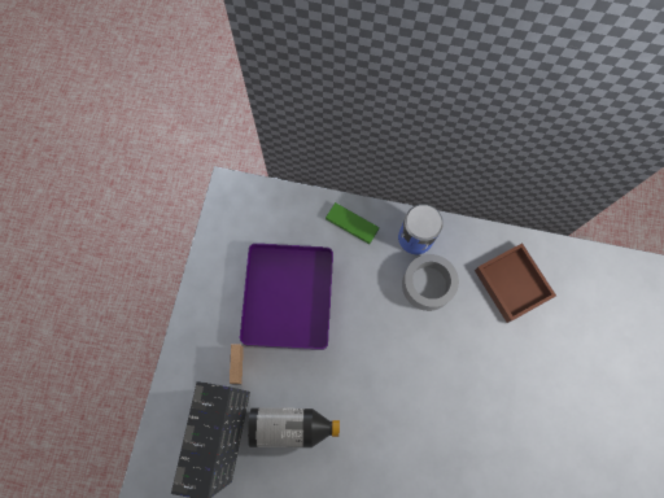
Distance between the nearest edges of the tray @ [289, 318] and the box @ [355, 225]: 5.5 centimetres
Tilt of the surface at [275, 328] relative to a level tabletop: 0 deg
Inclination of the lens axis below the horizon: 74 deg
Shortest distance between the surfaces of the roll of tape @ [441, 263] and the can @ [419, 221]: 1.3 centimetres
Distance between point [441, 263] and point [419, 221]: 10.5 centimetres
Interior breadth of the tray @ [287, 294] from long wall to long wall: 16.8 centimetres
